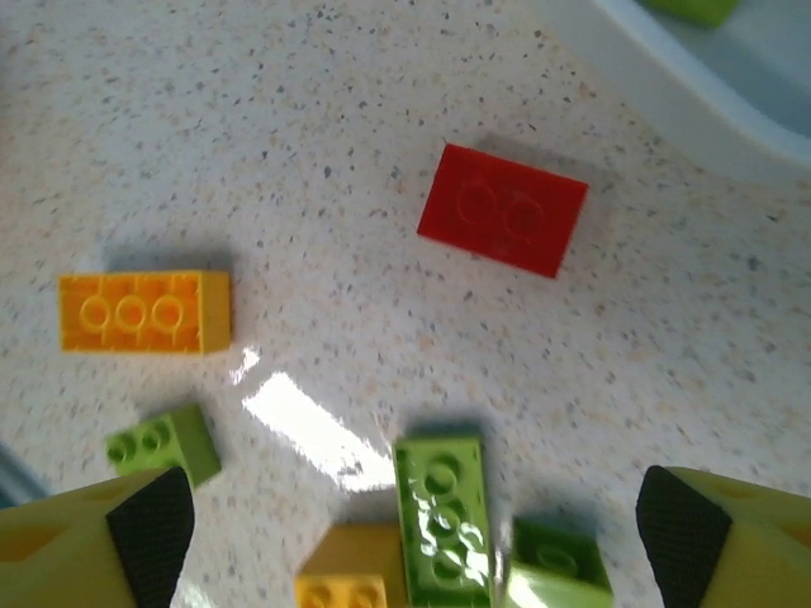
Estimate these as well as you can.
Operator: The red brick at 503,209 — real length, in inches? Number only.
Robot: 1.9
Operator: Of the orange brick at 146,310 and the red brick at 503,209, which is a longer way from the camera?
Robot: orange brick
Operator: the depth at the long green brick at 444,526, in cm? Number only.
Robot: 18.1
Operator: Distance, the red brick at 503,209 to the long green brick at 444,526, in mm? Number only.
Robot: 115
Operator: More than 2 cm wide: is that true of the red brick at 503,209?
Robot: Yes.
